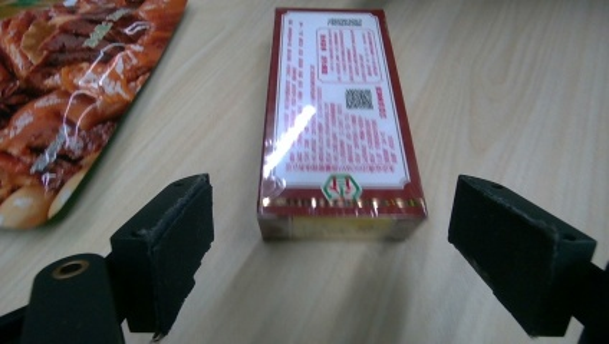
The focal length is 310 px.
the spot at (250, 55) depth value (m) = 0.180
the spot at (483, 290) depth value (m) = 0.118
the spot at (66, 141) depth value (m) = 0.138
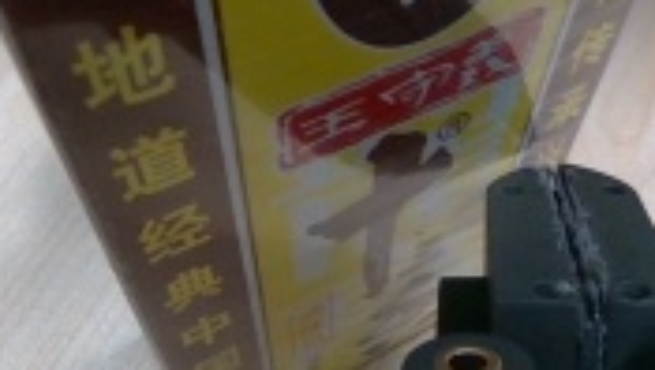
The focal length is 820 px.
the spot at (110, 319) depth value (m) = 0.140
the spot at (533, 256) depth value (m) = 0.083
the spot at (402, 330) depth value (m) = 0.118
